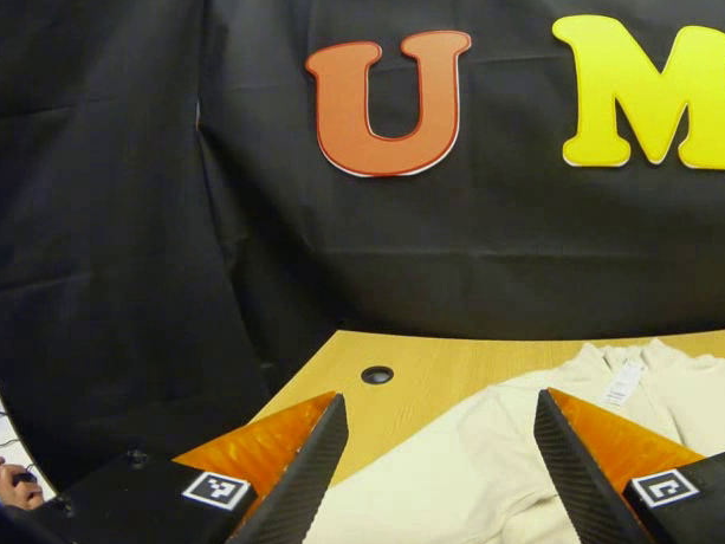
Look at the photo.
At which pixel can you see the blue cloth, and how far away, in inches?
not found
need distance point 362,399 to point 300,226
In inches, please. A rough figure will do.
about 15 inches
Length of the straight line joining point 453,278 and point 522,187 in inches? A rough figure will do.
about 8 inches
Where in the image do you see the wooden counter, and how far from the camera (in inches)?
450,375, 22 inches
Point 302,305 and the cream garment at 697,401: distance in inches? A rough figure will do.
about 29 inches
